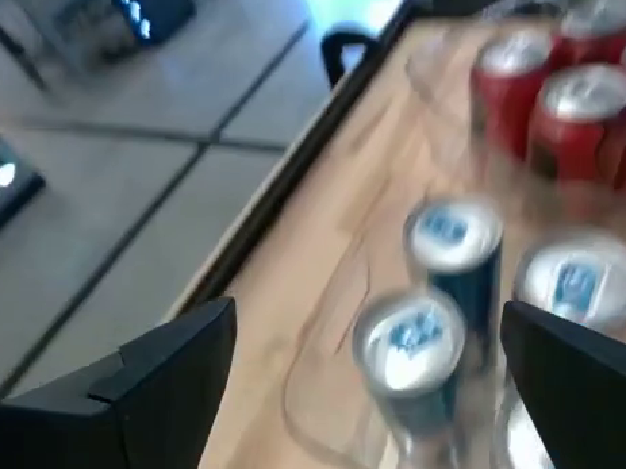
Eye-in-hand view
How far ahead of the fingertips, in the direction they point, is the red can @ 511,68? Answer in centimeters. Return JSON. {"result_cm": 29.0}
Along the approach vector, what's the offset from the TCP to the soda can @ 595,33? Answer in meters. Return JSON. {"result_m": 0.278}
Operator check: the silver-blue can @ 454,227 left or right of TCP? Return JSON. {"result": "right"}
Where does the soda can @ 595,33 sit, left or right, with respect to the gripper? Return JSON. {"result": "right"}
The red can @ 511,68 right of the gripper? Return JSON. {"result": true}
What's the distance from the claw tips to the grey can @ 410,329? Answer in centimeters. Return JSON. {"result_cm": 10.1}
